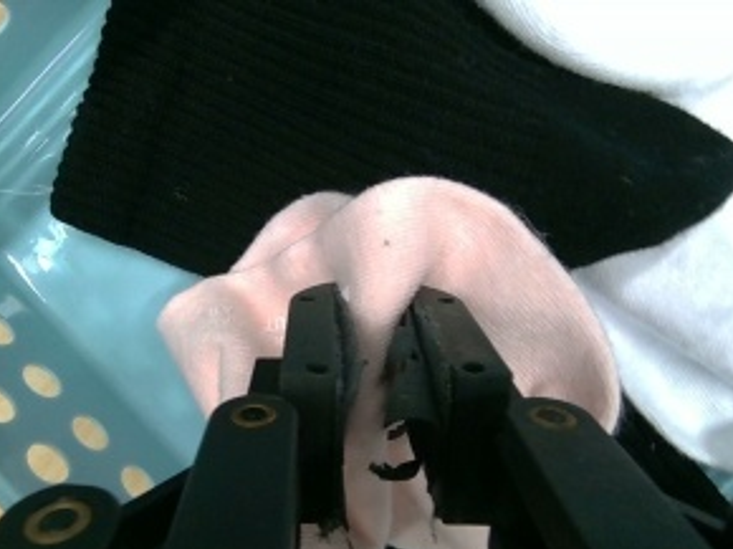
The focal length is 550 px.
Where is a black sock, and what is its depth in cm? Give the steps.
Position in the image: (264, 102)
Opposite edges: (72, 136), (724, 136)
Span in pixels = 724 - 72 = 652 px
Actual span: about 13.3 cm
Depth = focal length * actual span / span in pixels = 550 * 13.3 / 652 = 11.2 cm
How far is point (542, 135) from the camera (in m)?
0.098
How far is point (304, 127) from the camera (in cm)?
11.5
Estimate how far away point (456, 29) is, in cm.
10.4
